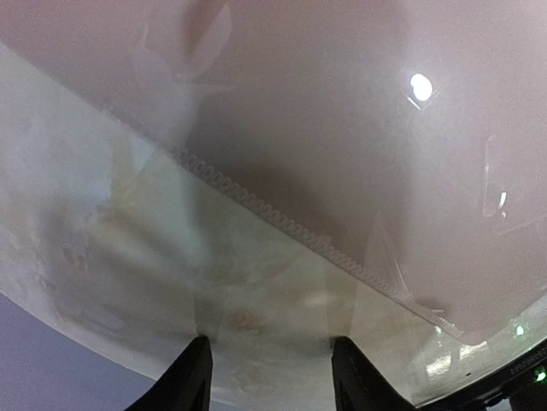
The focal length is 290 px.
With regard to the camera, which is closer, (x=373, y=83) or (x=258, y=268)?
(x=373, y=83)

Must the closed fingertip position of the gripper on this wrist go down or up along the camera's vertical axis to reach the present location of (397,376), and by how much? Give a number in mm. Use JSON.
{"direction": "down", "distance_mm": 31}

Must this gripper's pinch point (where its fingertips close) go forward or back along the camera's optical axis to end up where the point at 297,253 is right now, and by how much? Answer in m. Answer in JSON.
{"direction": "back", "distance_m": 0.025}

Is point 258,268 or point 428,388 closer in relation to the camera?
point 258,268

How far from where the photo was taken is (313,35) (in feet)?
0.136

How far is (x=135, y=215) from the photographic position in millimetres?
63

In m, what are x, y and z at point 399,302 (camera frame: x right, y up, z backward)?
(0.039, -0.031, -0.079)

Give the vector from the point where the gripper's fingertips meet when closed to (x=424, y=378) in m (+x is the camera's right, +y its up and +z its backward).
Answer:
(0.080, -0.040, -0.027)

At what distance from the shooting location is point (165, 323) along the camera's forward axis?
8.9 cm

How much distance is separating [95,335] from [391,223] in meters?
0.122

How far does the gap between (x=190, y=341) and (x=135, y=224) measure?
0.054m

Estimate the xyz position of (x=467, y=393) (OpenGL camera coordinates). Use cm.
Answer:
(13.5, -13.3, -13.9)

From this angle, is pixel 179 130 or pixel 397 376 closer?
pixel 179 130

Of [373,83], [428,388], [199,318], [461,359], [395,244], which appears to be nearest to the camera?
[373,83]

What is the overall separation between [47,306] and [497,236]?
0.540ft

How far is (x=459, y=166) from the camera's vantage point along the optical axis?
5.3 centimetres

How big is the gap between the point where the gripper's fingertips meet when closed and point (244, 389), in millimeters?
50

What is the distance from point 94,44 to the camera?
0.136 ft

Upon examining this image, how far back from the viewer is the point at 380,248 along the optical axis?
0.217 ft

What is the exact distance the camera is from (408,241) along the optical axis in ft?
0.212

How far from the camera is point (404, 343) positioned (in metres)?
0.094

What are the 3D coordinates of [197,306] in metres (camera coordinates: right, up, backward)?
(-0.022, -0.032, -0.082)

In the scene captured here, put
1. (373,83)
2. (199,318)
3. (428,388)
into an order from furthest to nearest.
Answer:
(428,388) > (199,318) > (373,83)

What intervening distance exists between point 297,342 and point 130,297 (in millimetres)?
58

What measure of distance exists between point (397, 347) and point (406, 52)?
10.1 cm

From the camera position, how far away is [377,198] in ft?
0.191

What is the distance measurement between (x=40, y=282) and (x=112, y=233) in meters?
0.054
